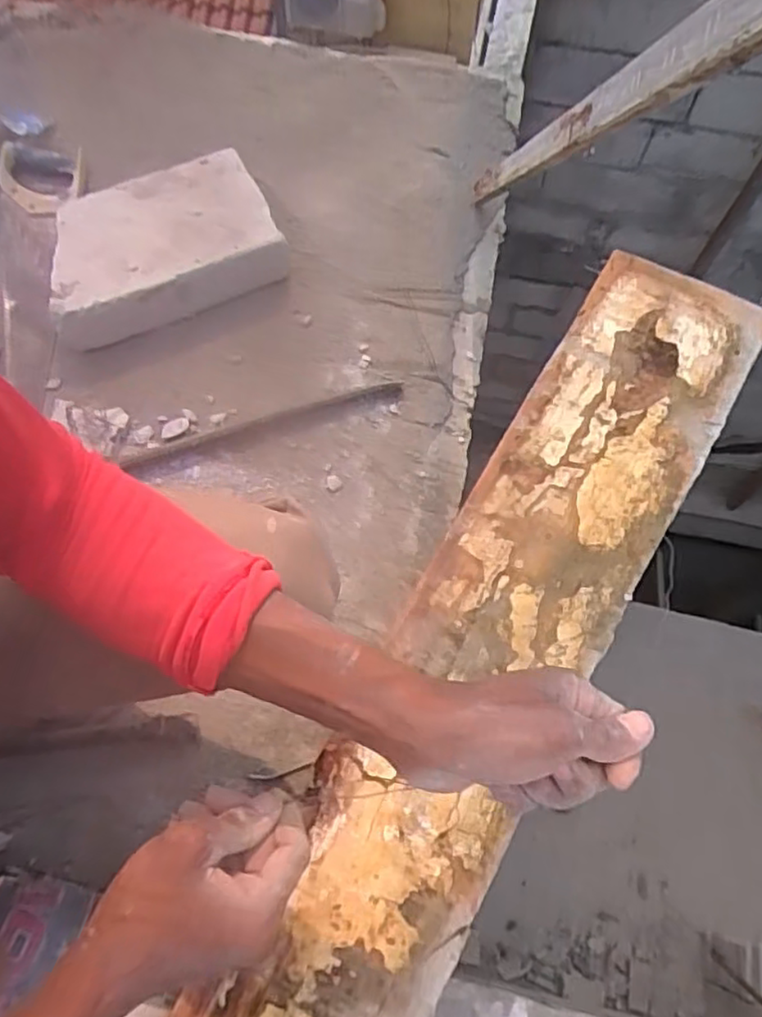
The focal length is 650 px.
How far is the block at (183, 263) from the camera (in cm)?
90.4
